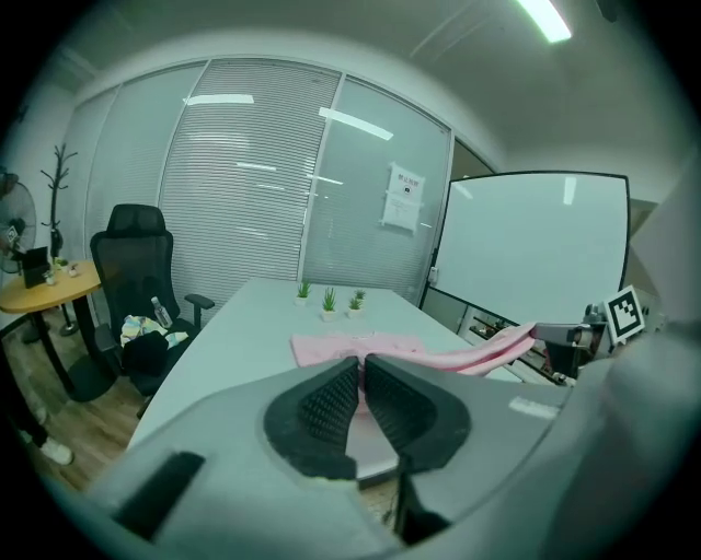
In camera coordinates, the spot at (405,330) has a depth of 26.6 inches.
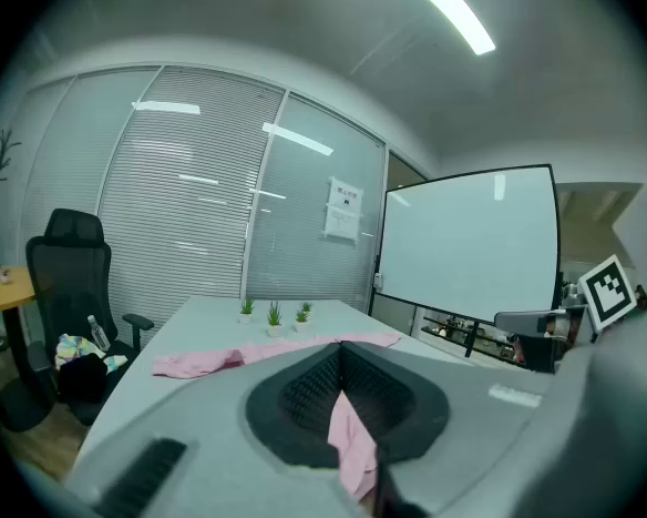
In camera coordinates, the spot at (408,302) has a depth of 42.5 inches.
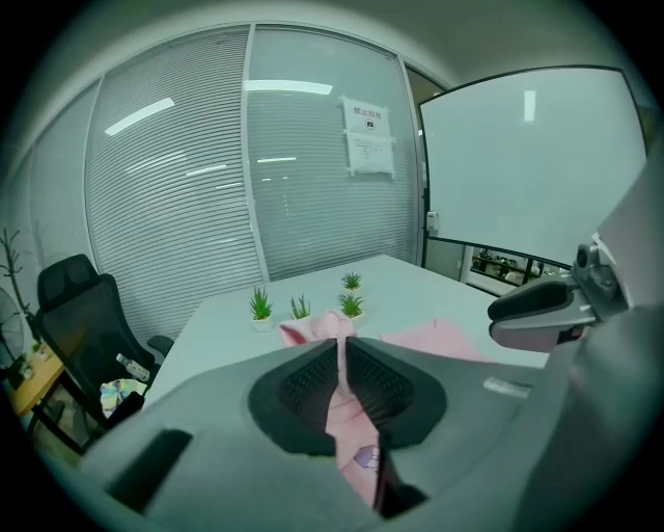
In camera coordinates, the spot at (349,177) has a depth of 31.8 inches.
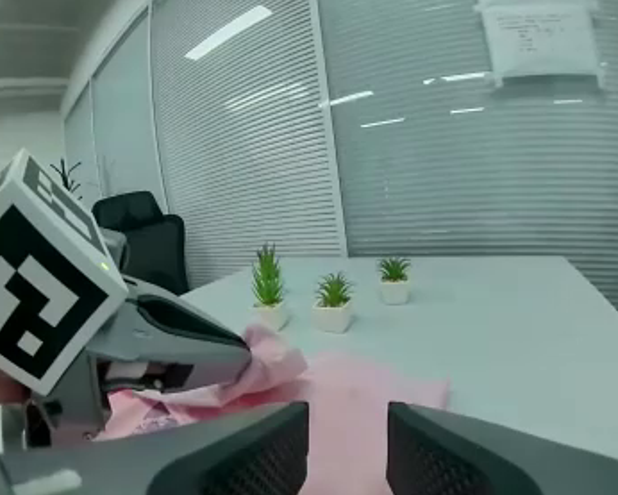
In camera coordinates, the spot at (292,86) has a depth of 37.0 inches.
